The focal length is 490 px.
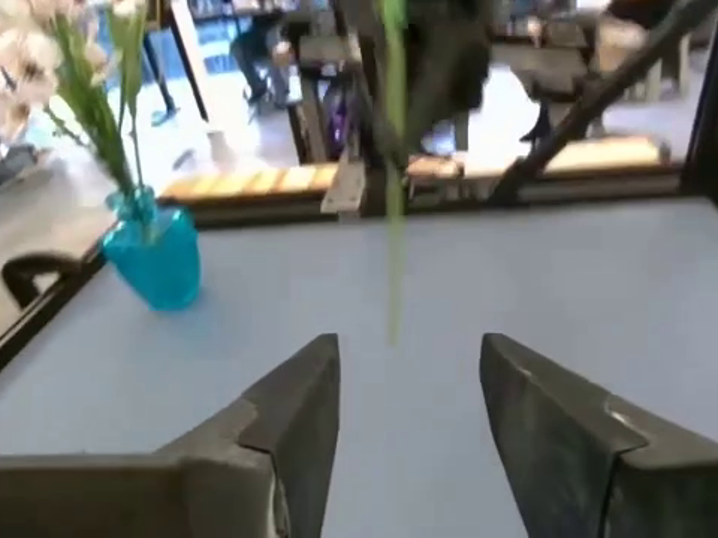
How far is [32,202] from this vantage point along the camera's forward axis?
3254 mm

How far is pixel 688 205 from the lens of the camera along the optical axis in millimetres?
536

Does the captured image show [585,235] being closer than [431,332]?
No

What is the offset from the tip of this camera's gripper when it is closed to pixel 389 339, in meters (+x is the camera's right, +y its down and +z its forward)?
(0.016, 0.043, 0.321)

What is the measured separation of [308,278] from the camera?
52.7cm

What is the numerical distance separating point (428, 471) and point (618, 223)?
1.198ft

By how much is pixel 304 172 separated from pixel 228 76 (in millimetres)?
3500

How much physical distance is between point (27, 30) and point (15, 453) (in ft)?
1.04

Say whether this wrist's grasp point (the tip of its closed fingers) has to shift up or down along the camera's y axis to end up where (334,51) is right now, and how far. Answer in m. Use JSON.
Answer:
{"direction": "up", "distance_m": 0.151}

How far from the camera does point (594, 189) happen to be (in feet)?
1.85

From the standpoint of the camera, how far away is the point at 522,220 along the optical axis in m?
0.56

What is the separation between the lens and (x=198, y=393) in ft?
1.35

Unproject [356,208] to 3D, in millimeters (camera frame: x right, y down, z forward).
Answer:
(-3, -76, 613)

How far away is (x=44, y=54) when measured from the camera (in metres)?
0.31

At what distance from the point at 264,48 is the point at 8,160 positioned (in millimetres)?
2069

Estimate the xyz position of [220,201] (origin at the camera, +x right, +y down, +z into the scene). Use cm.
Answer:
(-19.8, -9.7, 69.8)

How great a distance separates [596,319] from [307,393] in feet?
1.31

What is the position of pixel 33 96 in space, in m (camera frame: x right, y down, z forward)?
(-0.205, -0.109, 0.306)

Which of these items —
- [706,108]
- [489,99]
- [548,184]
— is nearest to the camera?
[489,99]

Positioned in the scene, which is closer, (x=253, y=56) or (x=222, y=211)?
(x=222, y=211)

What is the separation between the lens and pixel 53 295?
0.55 meters

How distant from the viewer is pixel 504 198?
0.58 meters

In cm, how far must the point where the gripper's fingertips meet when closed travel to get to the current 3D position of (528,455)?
3.5

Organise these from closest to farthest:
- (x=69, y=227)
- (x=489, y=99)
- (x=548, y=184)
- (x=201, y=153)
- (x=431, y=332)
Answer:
(x=489, y=99) → (x=431, y=332) → (x=548, y=184) → (x=69, y=227) → (x=201, y=153)

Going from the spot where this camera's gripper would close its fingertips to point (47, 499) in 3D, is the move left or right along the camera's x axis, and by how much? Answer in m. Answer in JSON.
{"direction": "left", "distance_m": 0.035}

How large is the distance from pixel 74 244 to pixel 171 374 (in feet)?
8.57

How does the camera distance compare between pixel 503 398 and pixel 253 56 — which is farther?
pixel 253 56
